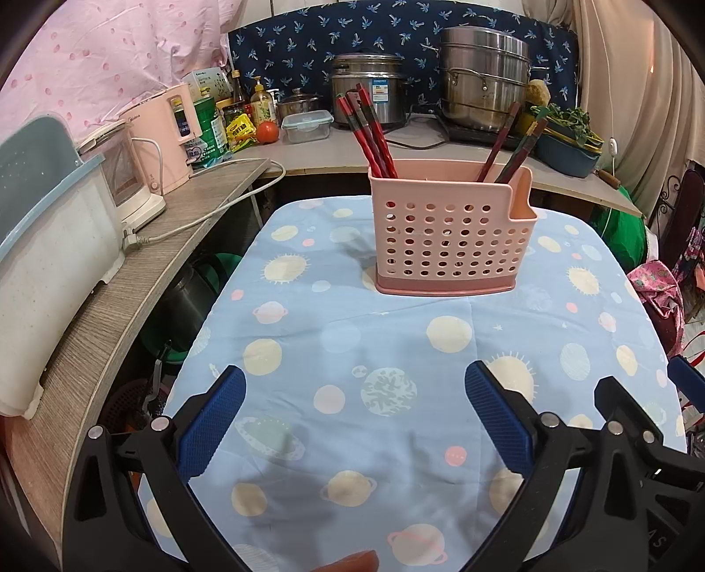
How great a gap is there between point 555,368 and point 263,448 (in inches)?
12.15

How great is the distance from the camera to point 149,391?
0.43 metres

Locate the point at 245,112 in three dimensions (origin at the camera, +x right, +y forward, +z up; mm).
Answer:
(-378, 753, 606)

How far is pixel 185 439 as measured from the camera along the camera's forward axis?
0.06 meters

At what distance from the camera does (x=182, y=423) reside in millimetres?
65

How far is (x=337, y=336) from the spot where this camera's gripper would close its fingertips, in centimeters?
16.2

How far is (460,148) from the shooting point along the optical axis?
2.030 ft

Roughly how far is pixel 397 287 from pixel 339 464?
0.685 ft

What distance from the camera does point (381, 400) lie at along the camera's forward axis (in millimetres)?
235

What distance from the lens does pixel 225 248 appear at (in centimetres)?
66.8

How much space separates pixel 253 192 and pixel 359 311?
286mm

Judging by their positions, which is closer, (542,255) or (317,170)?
(542,255)

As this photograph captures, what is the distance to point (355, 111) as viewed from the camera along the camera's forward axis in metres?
0.23

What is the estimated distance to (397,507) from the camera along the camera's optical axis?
6.44 inches

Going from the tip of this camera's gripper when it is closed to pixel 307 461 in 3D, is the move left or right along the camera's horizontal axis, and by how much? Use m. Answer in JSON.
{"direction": "left", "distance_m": 0.039}

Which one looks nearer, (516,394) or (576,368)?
(516,394)

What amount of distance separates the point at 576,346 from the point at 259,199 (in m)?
0.74

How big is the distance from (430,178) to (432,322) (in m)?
0.16

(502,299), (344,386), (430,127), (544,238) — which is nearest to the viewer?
(344,386)

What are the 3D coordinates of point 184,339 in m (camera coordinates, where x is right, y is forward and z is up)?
(-0.363, 0.495, -0.116)

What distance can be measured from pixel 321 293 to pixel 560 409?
1.019 ft

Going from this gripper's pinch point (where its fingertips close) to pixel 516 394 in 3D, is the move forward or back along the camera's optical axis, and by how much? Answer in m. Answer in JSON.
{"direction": "back", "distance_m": 0.051}

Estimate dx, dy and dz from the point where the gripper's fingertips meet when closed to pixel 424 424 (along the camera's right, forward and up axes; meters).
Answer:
(0.064, 0.083, -0.090)

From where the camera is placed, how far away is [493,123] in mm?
591

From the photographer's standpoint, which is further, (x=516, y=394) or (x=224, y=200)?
(x=224, y=200)

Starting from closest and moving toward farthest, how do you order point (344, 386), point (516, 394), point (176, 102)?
point (516, 394)
point (344, 386)
point (176, 102)

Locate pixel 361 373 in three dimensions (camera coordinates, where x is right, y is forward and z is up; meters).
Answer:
(0.009, 0.257, -0.087)
